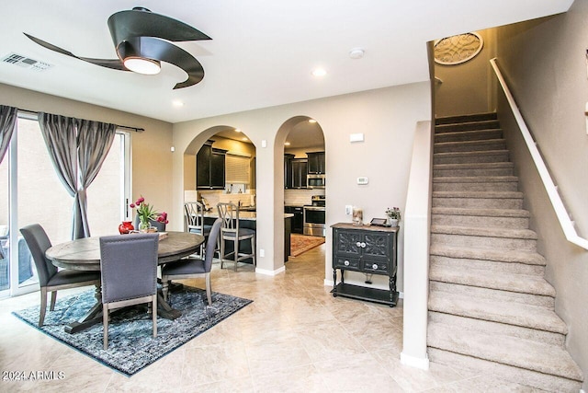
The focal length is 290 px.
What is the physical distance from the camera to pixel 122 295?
2.42m

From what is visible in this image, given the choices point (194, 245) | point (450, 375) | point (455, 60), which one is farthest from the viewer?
point (455, 60)

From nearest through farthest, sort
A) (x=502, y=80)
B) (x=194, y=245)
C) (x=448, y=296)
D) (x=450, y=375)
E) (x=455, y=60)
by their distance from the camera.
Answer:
(x=450, y=375), (x=448, y=296), (x=194, y=245), (x=502, y=80), (x=455, y=60)

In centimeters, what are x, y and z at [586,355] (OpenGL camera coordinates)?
(181, -99, -179)

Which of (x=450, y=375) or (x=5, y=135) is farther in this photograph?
(x=5, y=135)

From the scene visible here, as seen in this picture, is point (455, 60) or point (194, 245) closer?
point (194, 245)

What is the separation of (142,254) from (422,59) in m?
3.14

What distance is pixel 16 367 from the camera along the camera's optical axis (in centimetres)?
219

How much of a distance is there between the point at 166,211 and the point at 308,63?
3.99 m

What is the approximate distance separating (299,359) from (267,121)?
10.9 feet

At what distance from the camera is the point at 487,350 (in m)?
2.11

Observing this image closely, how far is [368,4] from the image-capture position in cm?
196

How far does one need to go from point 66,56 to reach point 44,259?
1935mm

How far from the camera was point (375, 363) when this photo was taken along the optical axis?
225 cm

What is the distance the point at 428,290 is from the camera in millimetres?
2570

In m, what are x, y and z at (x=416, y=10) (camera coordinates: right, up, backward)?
(0.86, 1.31, -2.03)

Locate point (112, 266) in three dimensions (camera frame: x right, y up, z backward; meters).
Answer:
(-1.48, -0.57, -2.34)

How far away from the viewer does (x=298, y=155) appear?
9.04 meters

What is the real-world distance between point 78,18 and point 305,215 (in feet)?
22.4

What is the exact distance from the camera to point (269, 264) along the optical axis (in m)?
4.55

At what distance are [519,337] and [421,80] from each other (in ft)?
8.86

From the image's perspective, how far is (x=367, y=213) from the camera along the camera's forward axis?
12.4 ft

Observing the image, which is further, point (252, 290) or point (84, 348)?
point (252, 290)
